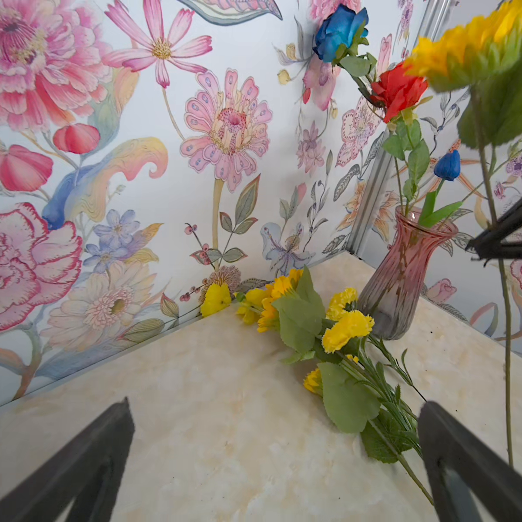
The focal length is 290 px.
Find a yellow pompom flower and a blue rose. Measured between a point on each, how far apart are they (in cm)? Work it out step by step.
Yellow pompom flower: pixel (354, 325), depth ≈ 36.0 cm
Blue rose: pixel (339, 28), depth ≈ 38.8 cm
Gap in the image plane ≈ 36.2 cm
Depth gap = 38.8 − 36.0 = 2.8 cm
Distance = √(gap in the image plane² + depth gap²) = √(36.2² + 2.8²) = 36.3 cm
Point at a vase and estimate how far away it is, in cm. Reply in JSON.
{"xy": [389, 298], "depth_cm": 51.9}
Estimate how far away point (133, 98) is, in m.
0.302
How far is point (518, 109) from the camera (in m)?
0.185
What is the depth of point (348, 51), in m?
0.403
